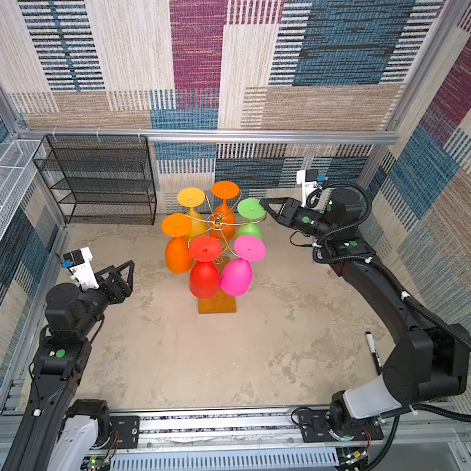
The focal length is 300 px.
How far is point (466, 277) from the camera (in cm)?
72.9
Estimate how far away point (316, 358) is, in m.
0.869
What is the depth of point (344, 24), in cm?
75.8
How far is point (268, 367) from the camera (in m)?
0.853
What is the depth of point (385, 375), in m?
0.498
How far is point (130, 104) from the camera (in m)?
0.910
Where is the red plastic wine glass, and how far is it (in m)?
(204, 279), 0.758 m
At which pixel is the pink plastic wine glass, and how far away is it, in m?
(236, 281), 0.784 m
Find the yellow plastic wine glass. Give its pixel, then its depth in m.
(191, 197), 0.806 m
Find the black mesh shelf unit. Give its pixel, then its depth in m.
(92, 179), 1.126 m
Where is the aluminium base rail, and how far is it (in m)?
(252, 441), 0.741 m
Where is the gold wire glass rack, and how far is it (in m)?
(218, 303), 0.961 m
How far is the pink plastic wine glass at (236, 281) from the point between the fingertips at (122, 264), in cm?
29.4
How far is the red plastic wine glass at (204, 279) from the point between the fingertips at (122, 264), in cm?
20.7
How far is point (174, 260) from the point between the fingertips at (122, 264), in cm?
14.5
